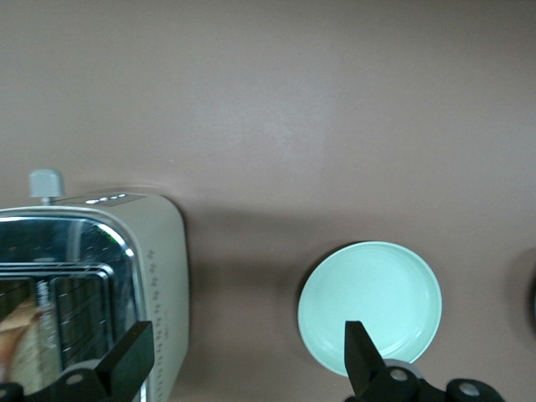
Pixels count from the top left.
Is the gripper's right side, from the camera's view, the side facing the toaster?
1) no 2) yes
1) no
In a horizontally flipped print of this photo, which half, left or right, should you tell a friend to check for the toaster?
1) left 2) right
2) right
